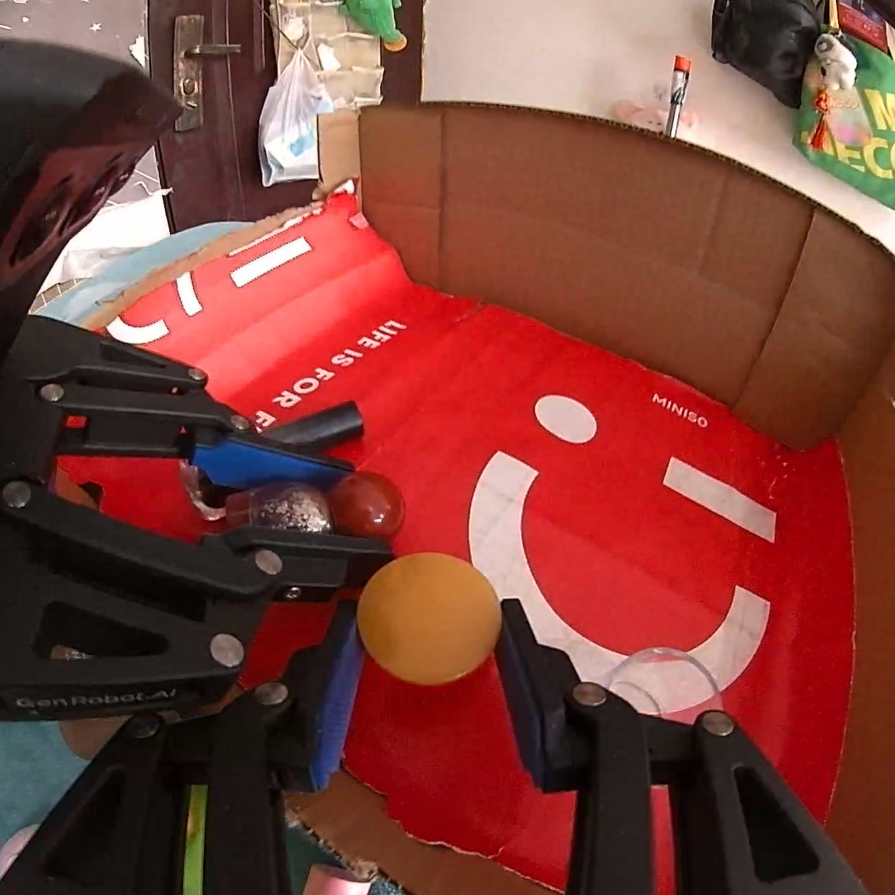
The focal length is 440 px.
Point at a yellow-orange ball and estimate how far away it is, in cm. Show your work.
Position in the image: (428, 612)
Edge pixels: (380, 569), (477, 666)
Size in pixels = √((477 - 380)² + (666 - 569)²) = 137 px
True size ≈ 3.7 cm
Depth = focal length × true size / size in pixels = 440 × 3.7 / 137 = 11.9 cm
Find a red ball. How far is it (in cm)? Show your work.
Position in the image: (368, 505)
Edge pixels: (328, 501), (404, 506)
Size in pixels = √((404 - 328)² + (506 - 501)²) = 76 px
True size ≈ 2.4 cm
Depth = focal length × true size / size in pixels = 440 × 2.4 / 76 = 13.9 cm
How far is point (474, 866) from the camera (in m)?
0.080
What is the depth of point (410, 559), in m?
0.121
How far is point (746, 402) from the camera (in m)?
0.197
